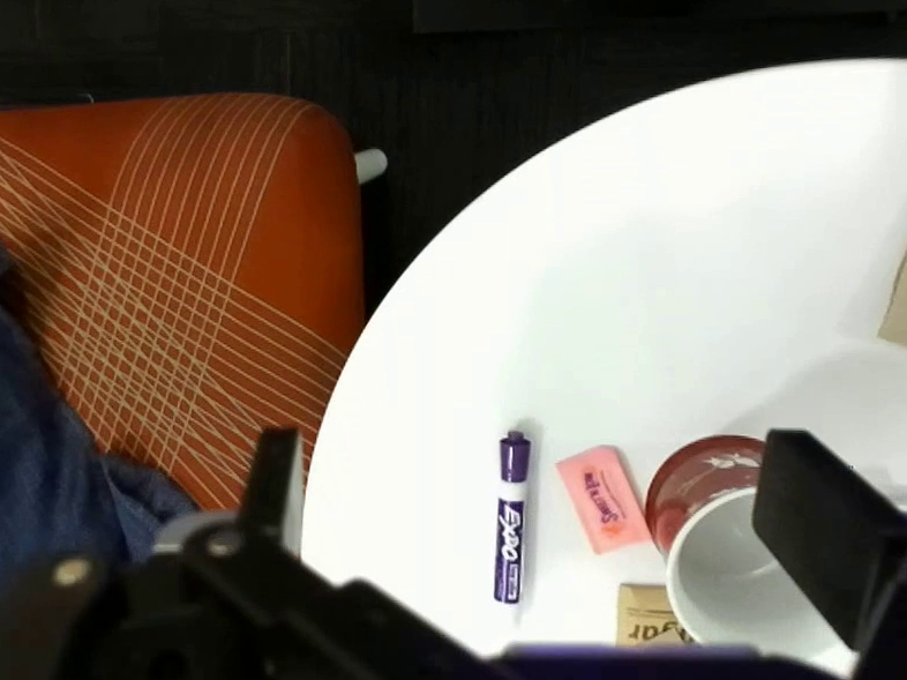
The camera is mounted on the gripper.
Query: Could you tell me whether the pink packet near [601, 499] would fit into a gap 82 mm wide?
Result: yes
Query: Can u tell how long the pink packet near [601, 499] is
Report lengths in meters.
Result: Somewhere around 0.063 m.
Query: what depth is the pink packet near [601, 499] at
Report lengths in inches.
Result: Its depth is about 19.7 in.
